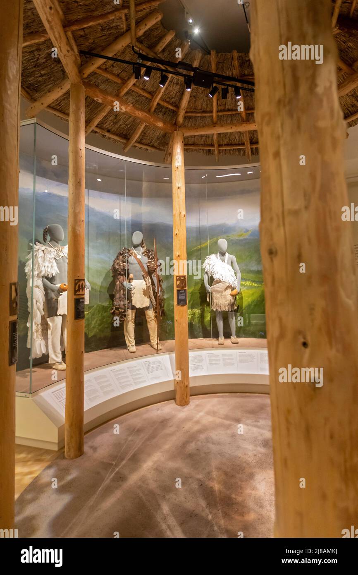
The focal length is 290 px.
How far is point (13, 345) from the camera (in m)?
1.566
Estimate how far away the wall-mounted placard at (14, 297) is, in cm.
157.8
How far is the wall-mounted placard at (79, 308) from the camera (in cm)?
317.4
